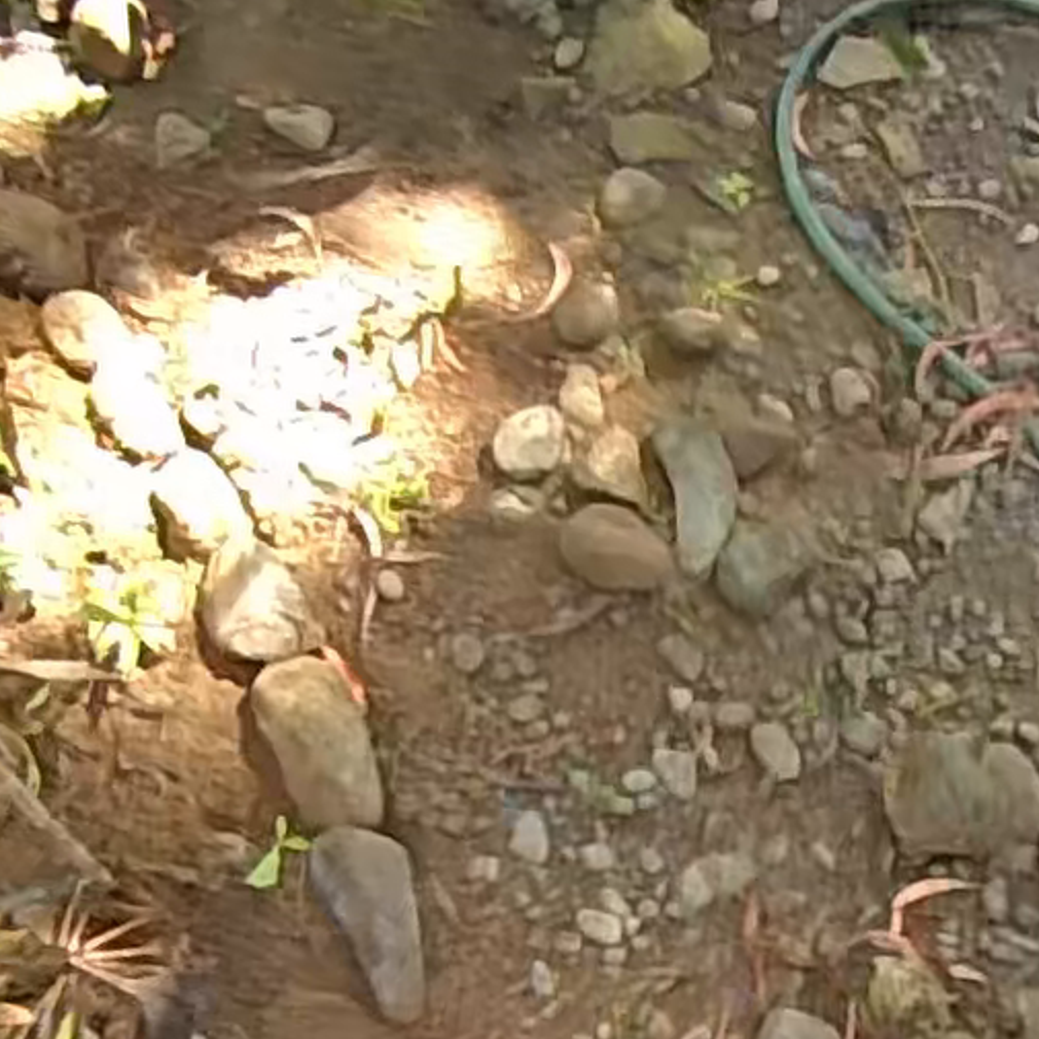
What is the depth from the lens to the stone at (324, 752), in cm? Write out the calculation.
Edges: (296, 656), (334, 827)
Physical size parallel to the image plane ≈ 14.7 cm
Apparent size = √((334 - 296)² + (827 - 656)²) = 175 px
Focal length ≈ 1370 px
Depth = focal length × physical size / apparent size = 1370 × 14.7 / 175 = 115.1 cm
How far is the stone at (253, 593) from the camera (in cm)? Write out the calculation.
Edges: (256, 539), (256, 664)
Physical size parallel to the image plane ≈ 10.9 cm
Apparent size = 664 - 539 = 125 px
Depth = focal length × physical size / apparent size = 1370 × 10.9 / 125 = 119.5 cm
